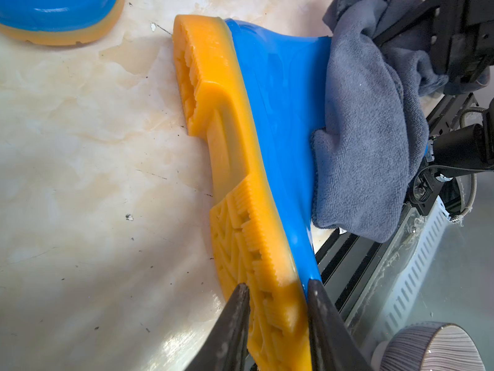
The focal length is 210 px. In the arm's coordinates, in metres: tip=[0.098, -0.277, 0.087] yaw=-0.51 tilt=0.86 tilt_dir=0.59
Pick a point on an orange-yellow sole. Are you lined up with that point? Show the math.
Orange-yellow sole: at (250, 244)
Spot straight below the gripper: (274, 295)
Gap right in the picture ~ -0.011 m
Gap up in the picture ~ 0.021 m
Picture right, in the arm's axes = (cos(yaw), sin(yaw)) = (cos(-0.51), sin(-0.51)) = (0.873, -0.488)
Picture up, in the arm's axes = (-sin(yaw), cos(yaw)) = (0.488, 0.873)
Move = gap right * picture right + gap up * picture up = -0.011 * (0.873, -0.488) + 0.021 * (0.488, 0.873) = (0.001, 0.024) m
Target = tip + move = (0.098, -0.277) + (0.001, 0.024) = (0.099, -0.253) m
Distance to move = sqrt(0.001**2 + 0.024**2) = 0.024 m
Lined up (within 0.02 m)? 0.024 >= 0.02, so no
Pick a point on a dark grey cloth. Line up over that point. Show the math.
Dark grey cloth: at (370, 144)
Spot straight below the gripper: (274, 295)
Gap right in the picture ~ 0.092 m
Gap up in the picture ~ 0.092 m
Picture right, in the arm's axes = (cos(yaw), sin(yaw)) = (cos(-0.51), sin(-0.51)) = (0.873, -0.488)
Picture up, in the arm's axes = (-sin(yaw), cos(yaw)) = (0.488, 0.873)
Move = gap right * picture right + gap up * picture up = 0.092 * (0.873, -0.488) + 0.092 * (0.488, 0.873) = (0.125, 0.035) m
Target = tip + move = (0.098, -0.277) + (0.125, 0.035) = (0.223, -0.242) m
Distance to move = sqrt(0.125**2 + 0.035**2) = 0.130 m
Lined up before moving (within 0.02 m)? 0.130 >= 0.02, so no
